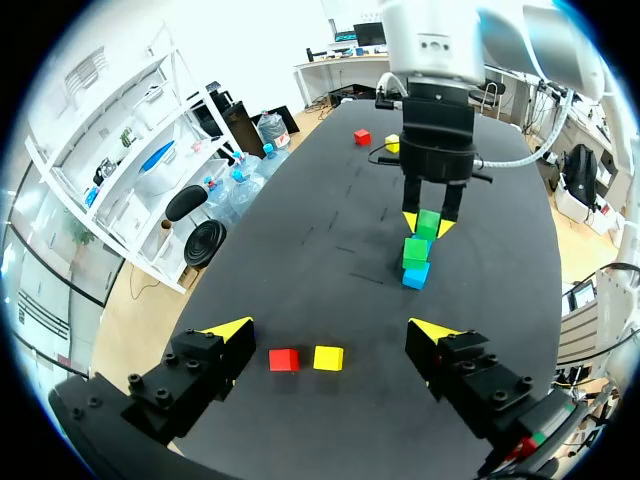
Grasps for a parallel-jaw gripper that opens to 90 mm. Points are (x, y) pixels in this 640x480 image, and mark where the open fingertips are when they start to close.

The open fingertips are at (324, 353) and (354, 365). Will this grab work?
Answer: No

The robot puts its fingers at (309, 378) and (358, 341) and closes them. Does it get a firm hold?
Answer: Yes

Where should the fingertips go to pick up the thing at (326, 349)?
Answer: [[311, 356], [351, 360]]

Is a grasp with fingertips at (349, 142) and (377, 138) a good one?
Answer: Yes

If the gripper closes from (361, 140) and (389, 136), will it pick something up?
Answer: No

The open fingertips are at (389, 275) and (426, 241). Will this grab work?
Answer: Yes

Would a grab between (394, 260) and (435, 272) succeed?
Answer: Yes

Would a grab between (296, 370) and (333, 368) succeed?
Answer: No

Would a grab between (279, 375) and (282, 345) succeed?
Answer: Yes

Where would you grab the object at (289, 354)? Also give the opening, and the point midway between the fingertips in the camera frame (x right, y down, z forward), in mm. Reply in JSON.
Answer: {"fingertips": [[267, 342], [310, 379]], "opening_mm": 83, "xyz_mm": [-58, 161, 257]}

